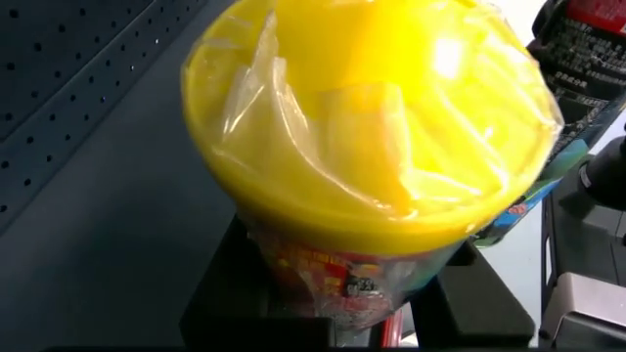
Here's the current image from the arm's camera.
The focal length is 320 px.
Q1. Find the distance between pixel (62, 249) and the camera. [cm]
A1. 24 cm

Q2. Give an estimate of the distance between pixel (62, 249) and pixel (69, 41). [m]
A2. 0.17 m

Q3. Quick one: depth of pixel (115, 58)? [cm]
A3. 32 cm

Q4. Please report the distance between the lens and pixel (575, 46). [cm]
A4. 15 cm

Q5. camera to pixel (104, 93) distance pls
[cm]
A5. 31 cm

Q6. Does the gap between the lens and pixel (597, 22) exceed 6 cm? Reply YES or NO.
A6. YES

